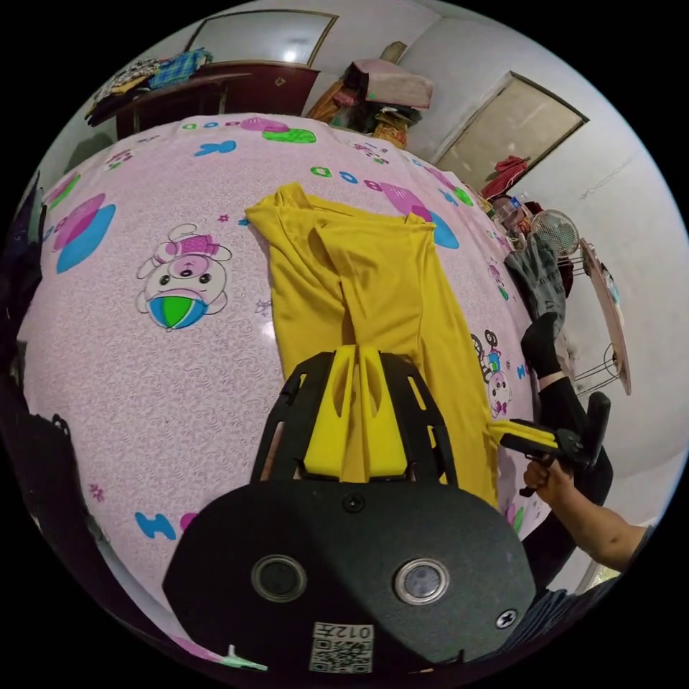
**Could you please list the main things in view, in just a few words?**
Grippers, yellow garment, patterned sheet, person's arm, door, folded clothes

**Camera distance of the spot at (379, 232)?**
10.6 in

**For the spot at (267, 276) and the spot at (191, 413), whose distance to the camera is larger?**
the spot at (267, 276)

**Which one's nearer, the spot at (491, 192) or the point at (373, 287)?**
the point at (373, 287)

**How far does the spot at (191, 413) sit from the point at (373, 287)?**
9.0 in

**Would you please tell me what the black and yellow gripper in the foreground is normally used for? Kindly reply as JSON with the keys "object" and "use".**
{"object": "gripper", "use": "grasping and holding objects"}

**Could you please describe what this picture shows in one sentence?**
A fisheye view shows a black and yellow gripper over a yellow garment laid on a pink cartoon-patterned sheet, while a person at the right holds another gripper.

